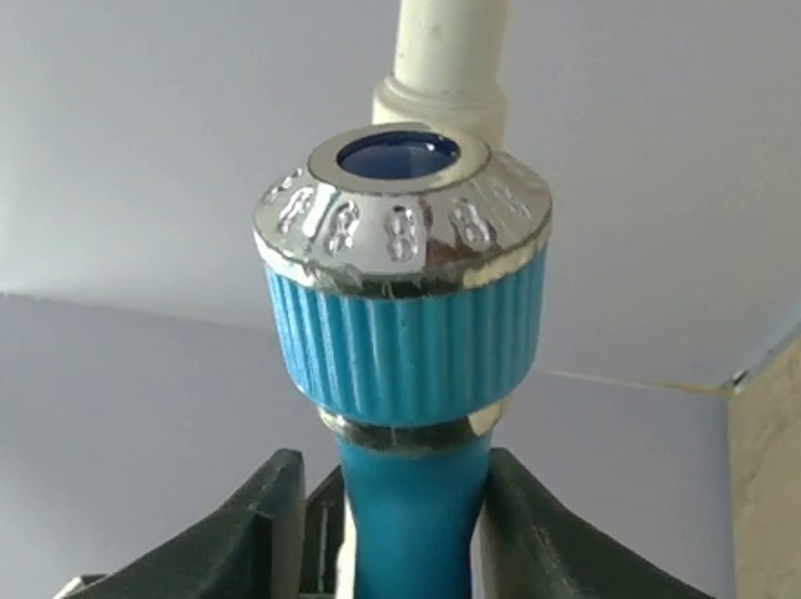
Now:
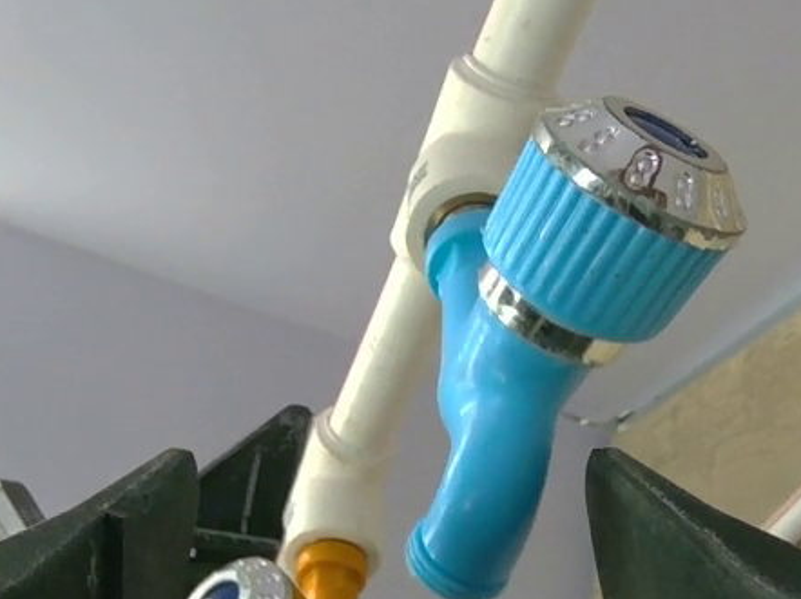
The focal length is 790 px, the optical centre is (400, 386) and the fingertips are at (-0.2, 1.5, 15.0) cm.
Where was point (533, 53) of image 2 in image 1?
[450, 60]
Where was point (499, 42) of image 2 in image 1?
[413, 56]
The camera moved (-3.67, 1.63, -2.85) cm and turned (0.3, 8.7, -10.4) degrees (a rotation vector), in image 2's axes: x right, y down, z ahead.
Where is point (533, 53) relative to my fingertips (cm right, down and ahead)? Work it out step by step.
Same point in image 1: (450, 60)
Lens distortion: small
Without the rotation = (450, 60) rotated by (-0.3, -8.7, 10.4) degrees = (388, 69)
Shift in x = 388 - 533 = -145 px
Pixels from centre = 388 - 400 = -12 px
Depth = (focal length * move right - pixels from centre * move ahead) / shift = (790 * (-3.67) - (-12) * (-2.85)) / (-145) = (-2899.3 - 34.2) / (-145) = -2933.5 / (-145) = 20.2 cm
Right of the camera = (x - centre x) * depth / focal length = (533 - 400) * 20.2 / 790 = 3.4 cm
Down from the camera = (y - centre y) * depth / focal length = (53 - 386) * 20.2 / 790 = -8.5 cm
From the fingertips = (right, down, depth) - fingertips = (3.4, -8.5, 20.2) - (-0.2, 1.5, 15.0) = (3.6, -10.0, 5.2) cm
Between the fingers? no
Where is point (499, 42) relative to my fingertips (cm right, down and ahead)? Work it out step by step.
Same point in image 1: (413, 56)
Lens distortion: small
Without the rotation = (413, 56) rotated by (-0.3, -8.7, 10.4) degrees = (353, 57)
Shift in x = 353 - 499 = -146 px
Pixels from centre = 353 - 400 = -47 px
Depth = (focal length * move right - pixels from centre * move ahead) / shift = (790 * (-3.67) - (-47) * (-2.85)) / (-146) = (-2899.3 - 133.95) / (-146) = -3033.25 / (-146) = 20.8 cm
Right of the camera = (x - centre x) * depth / focal length = (499 - 400) * 20.8 / 790 = 2.6 cm
Down from the camera = (y - centre y) * depth / focal length = (42 - 386) * 20.8 / 790 = -9.1 cm
From the fingertips = (right, down, depth) - fingertips = (2.6, -9.1, 20.8) - (-0.2, 1.5, 15.0) = (2.8, -10.6, 5.8) cm
Between the fingers? no
